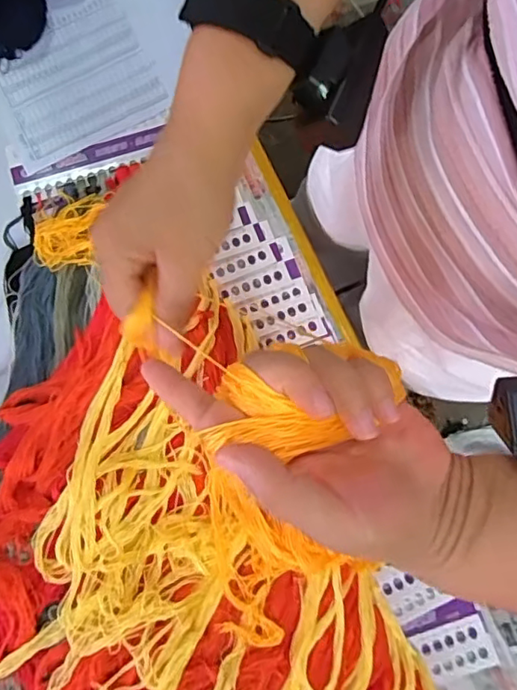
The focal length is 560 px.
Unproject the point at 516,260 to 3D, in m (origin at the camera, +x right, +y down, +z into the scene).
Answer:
(0.133, -0.048, 0.305)

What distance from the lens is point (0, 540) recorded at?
580 millimetres

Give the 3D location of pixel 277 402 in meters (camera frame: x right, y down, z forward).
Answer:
(0.007, 0.024, 0.270)

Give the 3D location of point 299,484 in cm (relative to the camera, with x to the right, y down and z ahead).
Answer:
(1.5, 5.4, 24.5)

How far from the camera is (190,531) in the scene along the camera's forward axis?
59.1 centimetres

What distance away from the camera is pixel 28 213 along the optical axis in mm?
643

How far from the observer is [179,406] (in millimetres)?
288

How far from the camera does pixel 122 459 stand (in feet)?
1.926

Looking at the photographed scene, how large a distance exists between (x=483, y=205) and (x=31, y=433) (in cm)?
47.0

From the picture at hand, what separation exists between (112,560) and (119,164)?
1.437 ft

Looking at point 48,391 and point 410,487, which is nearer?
point 410,487

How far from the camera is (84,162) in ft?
2.163

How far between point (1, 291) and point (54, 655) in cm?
38.3

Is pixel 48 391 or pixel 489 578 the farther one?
pixel 48 391

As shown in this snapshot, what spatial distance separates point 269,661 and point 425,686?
176mm

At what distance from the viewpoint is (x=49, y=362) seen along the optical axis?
62.1 centimetres

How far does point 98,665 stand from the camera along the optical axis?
0.561 meters

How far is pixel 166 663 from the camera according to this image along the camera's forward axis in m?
0.566

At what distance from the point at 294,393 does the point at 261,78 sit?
0.155 meters

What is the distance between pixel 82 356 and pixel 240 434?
378 millimetres
